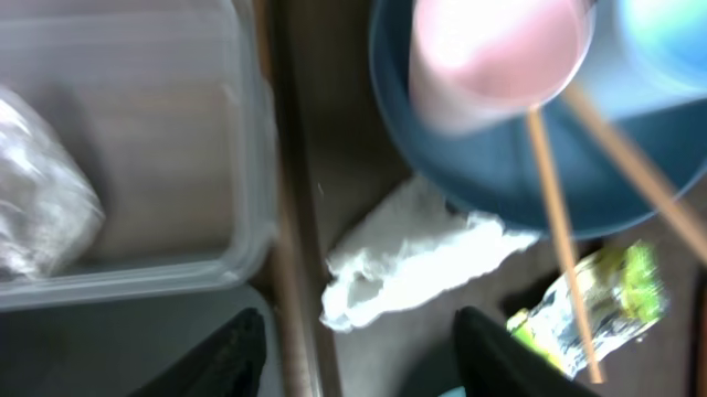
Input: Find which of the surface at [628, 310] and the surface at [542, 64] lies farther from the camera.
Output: The surface at [628, 310]
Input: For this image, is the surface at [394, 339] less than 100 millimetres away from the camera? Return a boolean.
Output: False
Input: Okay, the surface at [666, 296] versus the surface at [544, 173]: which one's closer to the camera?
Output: The surface at [544, 173]
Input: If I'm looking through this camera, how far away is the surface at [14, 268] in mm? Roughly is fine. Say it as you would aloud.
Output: One hundred ninety-six millimetres
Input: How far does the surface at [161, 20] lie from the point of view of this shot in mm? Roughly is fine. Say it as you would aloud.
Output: Two hundred forty-two millimetres
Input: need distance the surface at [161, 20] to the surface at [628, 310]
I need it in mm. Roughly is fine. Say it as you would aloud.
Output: Three hundred forty-two millimetres
